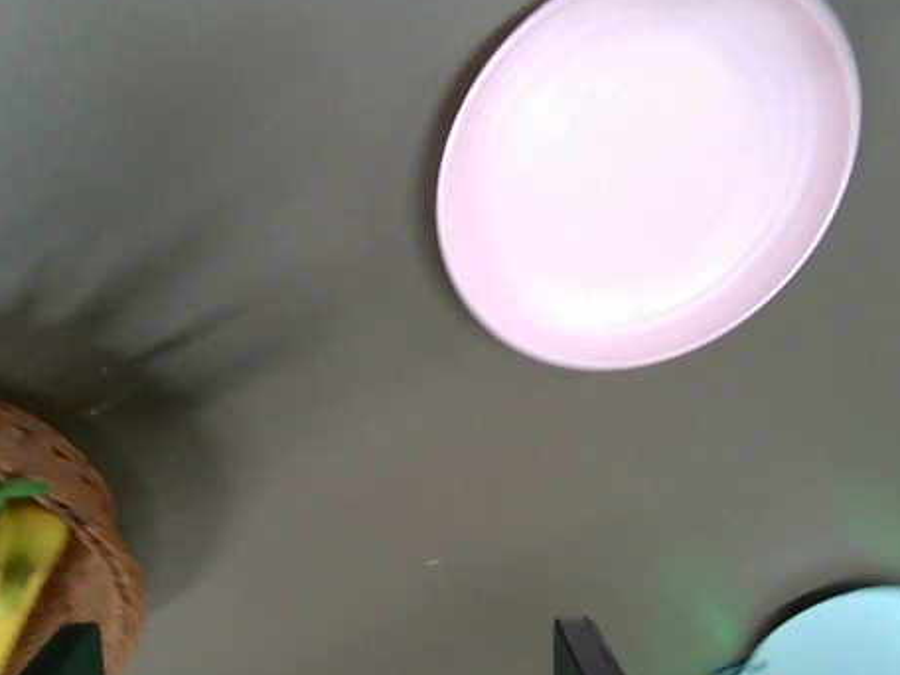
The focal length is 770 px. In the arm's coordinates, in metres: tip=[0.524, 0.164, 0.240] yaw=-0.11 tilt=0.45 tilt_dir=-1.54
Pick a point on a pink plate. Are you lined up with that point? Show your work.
Pink plate: at (654, 145)
Going straight down, the gripper lands at: (316, 211)
Error right in the image: about 0.161 m
Error up in the image: about 0.029 m
Image right, in the arm's axes = (cos(yaw), sin(yaw)) = (cos(-0.11), sin(-0.11)) = (0.994, -0.110)
Image up, in the arm's axes = (-sin(yaw), cos(yaw)) = (0.110, 0.994)
Move = error right * image right + error up * image up = 0.161 * (0.994, -0.110) + 0.029 * (0.110, 0.994) = (0.163, 0.011) m
Target = tip + move = (0.524, 0.164) + (0.163, 0.011) = (0.687, 0.175) m
Distance to move = sqrt(0.163^2 + 0.011^2) = 0.163 m
Lined up (within 0.02 m)? 0.163 >= 0.02, so no
